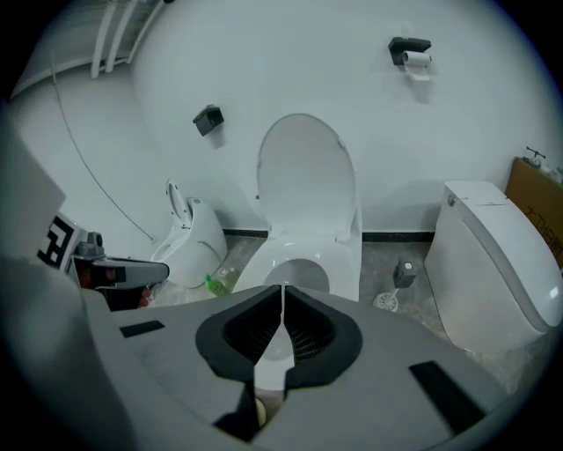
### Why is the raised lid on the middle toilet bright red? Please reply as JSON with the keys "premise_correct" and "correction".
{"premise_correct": false, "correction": "The raised lid on the middle toilet is white, not red."}

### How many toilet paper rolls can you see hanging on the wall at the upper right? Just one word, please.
One

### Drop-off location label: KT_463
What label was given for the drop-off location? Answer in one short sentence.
The drop-off location label is KT_463.

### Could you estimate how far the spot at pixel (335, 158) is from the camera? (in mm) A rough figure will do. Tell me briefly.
360 millimetres, roughly.

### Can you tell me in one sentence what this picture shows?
A wide-angle view over a gripper shows white toilet fixtures standing on a grey floor against a pale wall, with a paper holder mounted above.

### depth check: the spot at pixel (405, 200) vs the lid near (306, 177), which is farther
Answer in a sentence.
It's the spot at pixel (405, 200).

